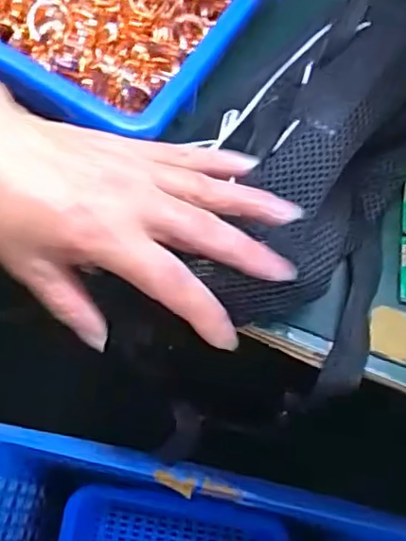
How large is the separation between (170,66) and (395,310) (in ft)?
0.69

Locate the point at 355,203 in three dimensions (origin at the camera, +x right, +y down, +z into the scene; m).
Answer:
(0.099, -0.044, 0.401)

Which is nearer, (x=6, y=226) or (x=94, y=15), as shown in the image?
(x=6, y=226)

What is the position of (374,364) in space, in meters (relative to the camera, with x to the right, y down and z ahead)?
(0.105, 0.057, 0.382)

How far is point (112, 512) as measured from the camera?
0.87 m

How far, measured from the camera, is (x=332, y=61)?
0.38 meters

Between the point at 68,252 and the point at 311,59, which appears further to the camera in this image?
the point at 311,59

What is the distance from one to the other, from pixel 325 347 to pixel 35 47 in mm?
263

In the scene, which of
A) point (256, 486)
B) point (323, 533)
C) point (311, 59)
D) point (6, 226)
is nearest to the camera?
point (6, 226)

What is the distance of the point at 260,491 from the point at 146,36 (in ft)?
1.52

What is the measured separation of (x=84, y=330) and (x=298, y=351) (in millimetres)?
142

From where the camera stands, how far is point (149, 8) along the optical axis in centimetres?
40.0

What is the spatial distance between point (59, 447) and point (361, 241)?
41.3cm

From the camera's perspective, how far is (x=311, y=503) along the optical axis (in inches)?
25.27

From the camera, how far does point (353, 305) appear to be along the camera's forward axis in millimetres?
387

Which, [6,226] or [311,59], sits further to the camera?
[311,59]

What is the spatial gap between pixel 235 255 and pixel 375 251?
14.5 centimetres

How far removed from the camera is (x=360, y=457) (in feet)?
2.27

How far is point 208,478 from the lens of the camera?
648 mm

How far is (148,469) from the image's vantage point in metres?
0.65

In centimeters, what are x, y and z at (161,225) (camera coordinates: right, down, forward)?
(-1.9, -2.1, 28.1)

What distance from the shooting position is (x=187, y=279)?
27.5 centimetres

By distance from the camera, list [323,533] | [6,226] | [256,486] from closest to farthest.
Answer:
[6,226] → [256,486] → [323,533]
